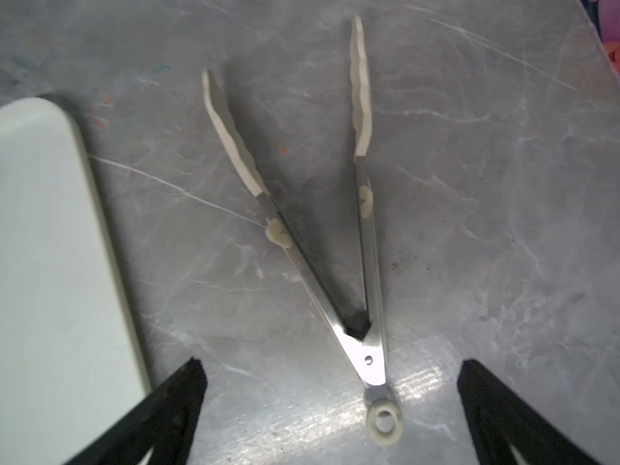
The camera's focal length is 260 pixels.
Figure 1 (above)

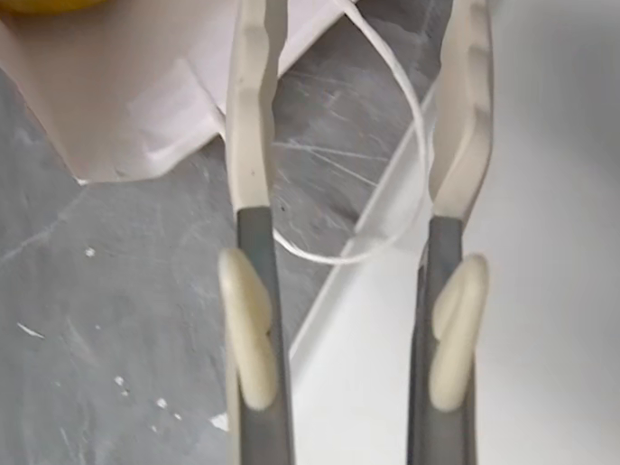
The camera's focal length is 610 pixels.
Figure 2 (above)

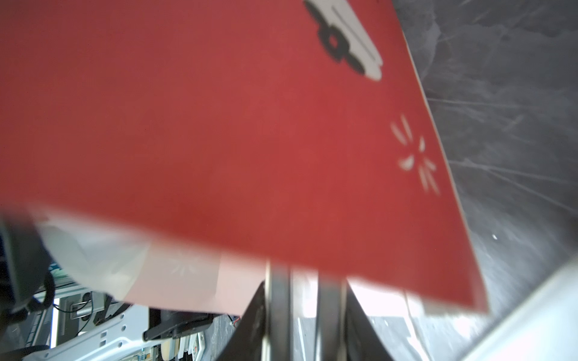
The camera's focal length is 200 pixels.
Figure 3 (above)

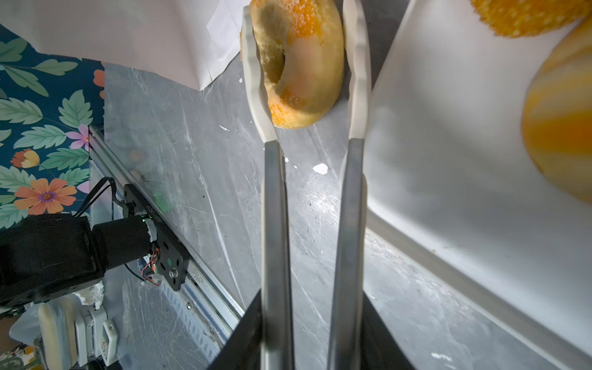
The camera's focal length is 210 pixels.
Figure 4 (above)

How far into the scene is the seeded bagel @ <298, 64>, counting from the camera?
12.6 cm
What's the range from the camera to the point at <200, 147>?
25.9 cm
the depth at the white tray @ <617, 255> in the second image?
26.0 cm
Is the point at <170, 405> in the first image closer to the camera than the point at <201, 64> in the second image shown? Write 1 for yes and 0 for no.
1
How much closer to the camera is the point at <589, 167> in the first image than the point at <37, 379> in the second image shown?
16.3 cm
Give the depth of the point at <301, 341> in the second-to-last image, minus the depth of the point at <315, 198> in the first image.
8.1 cm
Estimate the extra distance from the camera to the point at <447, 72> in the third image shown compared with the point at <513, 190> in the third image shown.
2.8 cm
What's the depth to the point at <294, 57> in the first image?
20.3 cm
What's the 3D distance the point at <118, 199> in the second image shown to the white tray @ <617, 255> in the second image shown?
25.8 cm
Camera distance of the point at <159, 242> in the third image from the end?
33.5 cm
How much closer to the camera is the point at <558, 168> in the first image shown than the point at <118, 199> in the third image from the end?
17.7 cm
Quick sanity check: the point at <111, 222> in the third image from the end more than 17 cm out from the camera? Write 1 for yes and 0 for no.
1
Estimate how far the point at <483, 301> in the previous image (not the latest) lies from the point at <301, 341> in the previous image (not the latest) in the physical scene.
23.0 cm
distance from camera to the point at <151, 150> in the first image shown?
21.2 cm
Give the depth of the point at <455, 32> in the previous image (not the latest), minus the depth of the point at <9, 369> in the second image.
-19.4 cm
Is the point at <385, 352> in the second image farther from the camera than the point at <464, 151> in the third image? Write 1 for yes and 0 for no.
1
